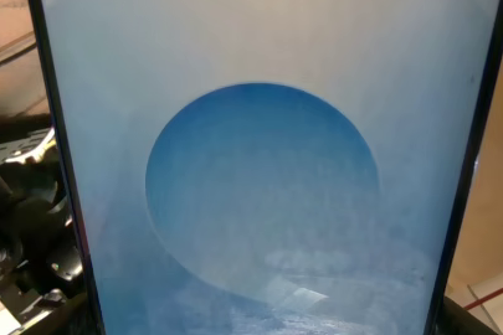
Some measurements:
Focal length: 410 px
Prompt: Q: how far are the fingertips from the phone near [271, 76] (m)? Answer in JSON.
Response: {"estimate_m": 0.057}

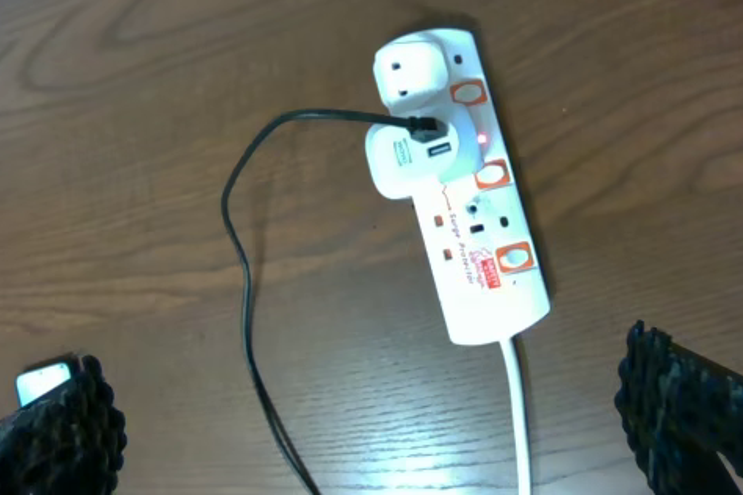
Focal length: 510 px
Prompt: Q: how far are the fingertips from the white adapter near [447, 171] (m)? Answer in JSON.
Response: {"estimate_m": 0.218}

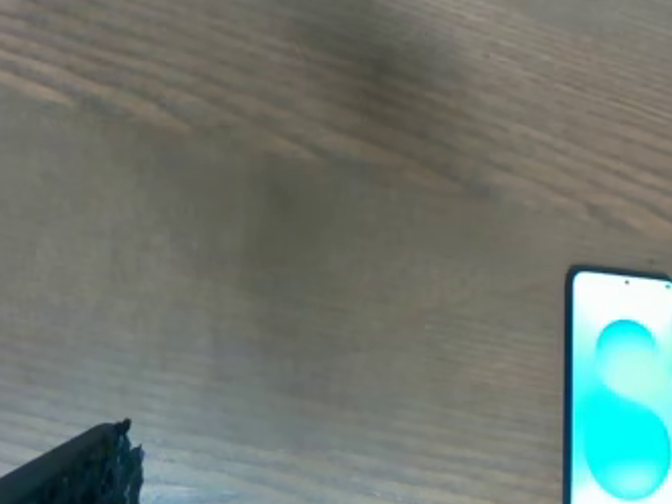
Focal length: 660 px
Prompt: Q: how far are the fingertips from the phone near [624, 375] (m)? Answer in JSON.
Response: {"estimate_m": 0.317}

